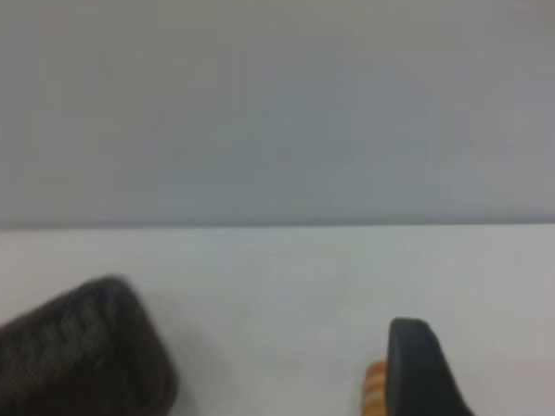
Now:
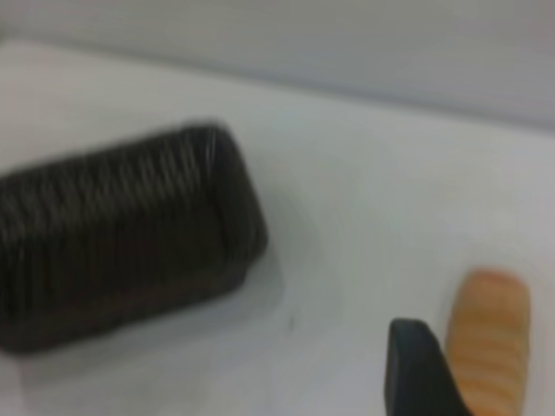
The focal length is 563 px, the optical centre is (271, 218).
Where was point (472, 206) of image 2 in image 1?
[358, 308]
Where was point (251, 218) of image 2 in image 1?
[160, 362]
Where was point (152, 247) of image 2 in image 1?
[66, 415]
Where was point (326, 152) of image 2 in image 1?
[222, 285]
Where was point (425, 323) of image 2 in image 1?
out of view
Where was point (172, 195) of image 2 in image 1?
[79, 357]
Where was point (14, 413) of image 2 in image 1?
out of view
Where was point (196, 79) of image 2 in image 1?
[88, 241]
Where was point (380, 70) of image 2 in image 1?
[255, 206]
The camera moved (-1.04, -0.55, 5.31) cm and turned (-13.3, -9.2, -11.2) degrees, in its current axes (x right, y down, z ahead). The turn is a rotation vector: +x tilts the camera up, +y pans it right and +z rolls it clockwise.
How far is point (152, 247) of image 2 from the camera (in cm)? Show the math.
Same point in image 1: (66, 415)
Lens distortion: small
With the camera's turn undone = (66, 415) rotated by (13.3, 9.2, 11.2) degrees = (151, 241)
Shift in y = 241 - 247 = -6 px, too small to triangulate
Depth by eye ≈ 57.7 cm
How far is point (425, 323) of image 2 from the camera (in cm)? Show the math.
Same point in image 1: out of view, so can't triangulate
Depth by eye ≈ 50.0 cm
